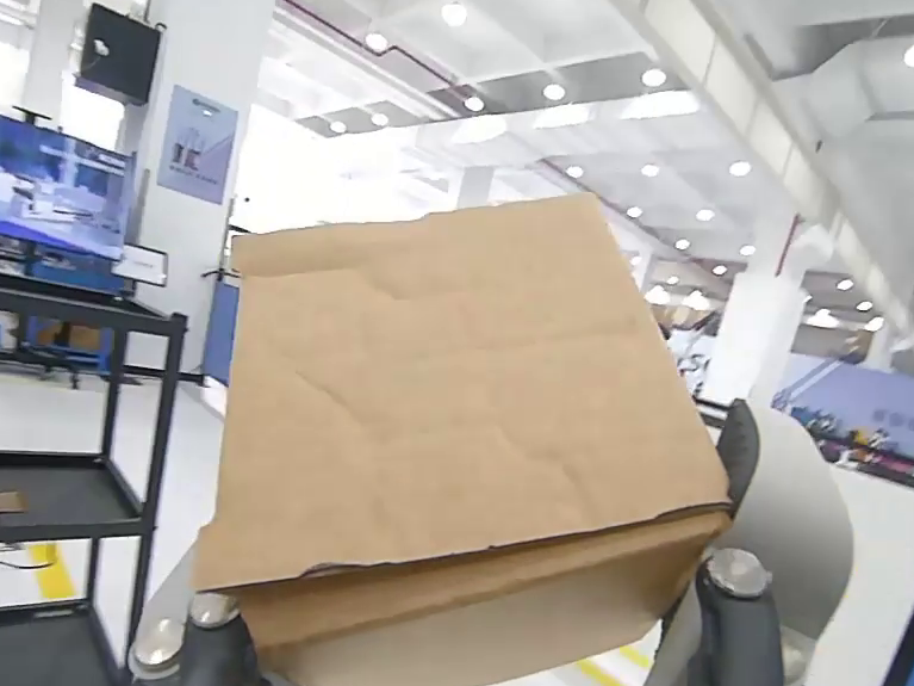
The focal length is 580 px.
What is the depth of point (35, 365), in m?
3.543
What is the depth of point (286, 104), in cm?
522.3
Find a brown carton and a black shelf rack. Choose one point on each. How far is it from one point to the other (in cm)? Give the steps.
Brown carton: pixel (473, 474), depth ≈ 9.3 cm
Black shelf rack: pixel (39, 667), depth ≈ 99.6 cm
Offset in the image plane ≈ 94.3 cm
Depth offset = 99.6 - 9.3 = 90.3 cm
Total distance = √(offset in the image plane² + depth offset²) = √(94.3² + 90.3²) = 130.6 cm
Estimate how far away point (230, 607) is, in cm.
8.2
